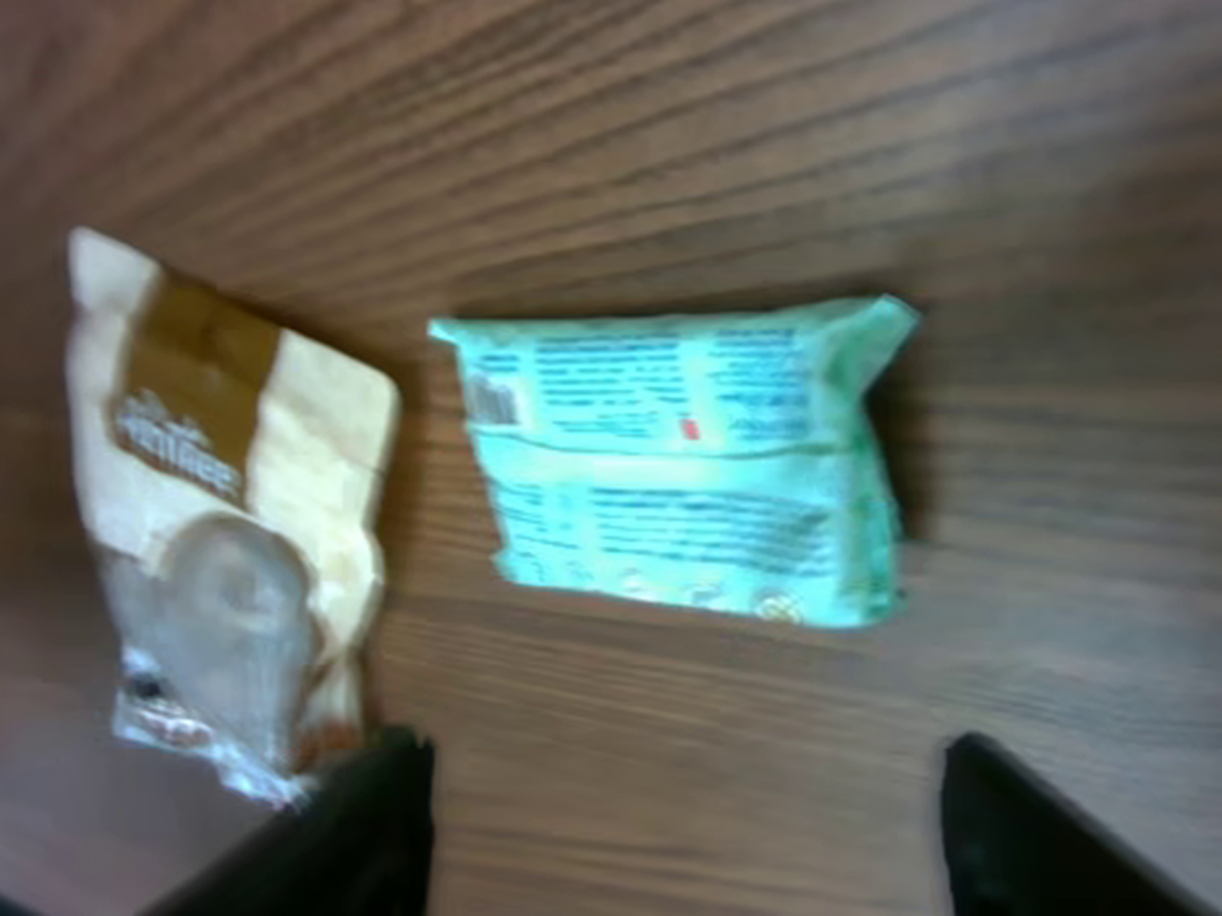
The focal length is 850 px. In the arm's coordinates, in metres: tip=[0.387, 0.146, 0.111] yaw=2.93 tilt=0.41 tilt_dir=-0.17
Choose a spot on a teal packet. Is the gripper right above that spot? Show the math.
Teal packet: at (671, 430)
Going straight down, the gripper lands at: (922, 414)
Offset right in the image ≈ -0.050 m
Offset up in the image ≈ -0.001 m
Image right, in the arm's axes = (cos(yaw), sin(yaw)) = (cos(2.93), sin(2.93)) = (-0.978, 0.210)
Image up, in the arm's axes = (-sin(yaw), cos(yaw)) = (-0.210, -0.978)
Move = offset right × image right + offset up × image up = -0.050 × (-0.978, 0.210) + (-0.001) × (-0.210, -0.978) = (0.049, -0.010) m
New position = tip + move = (0.387, 0.146) + (0.049, -0.010) = (0.436, 0.136) m
Distance to move = √(0.049² + (-0.010)²) = 0.050 m
Lined up (within 0.02 m)? 0.050 ≥ 0.02, so no
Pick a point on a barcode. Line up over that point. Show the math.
Barcode: at (490, 396)
Going straight down, the gripper lands at: (922, 414)
Offset right in the image ≈ -0.104 m
Offset up in the image ≈ -0.004 m
Image right, in the arm's axes = (cos(yaw), sin(yaw)) = (cos(2.93), sin(2.93)) = (-0.978, 0.210)
Image up, in the arm's axes = (-sin(yaw), cos(yaw)) = (-0.210, -0.978)
Move = offset right × image right + offset up × image up = -0.104 × (-0.978, 0.210) + (-0.004) × (-0.210, -0.978) = (0.103, -0.018) m
New position = tip + move = (0.387, 0.146) + (0.103, -0.018) = (0.490, 0.128) m
Distance to move = √(0.103² + (-0.018)²) = 0.105 m
Lined up before moving (within 0.02 m)? 0.105 ≥ 0.02, so no
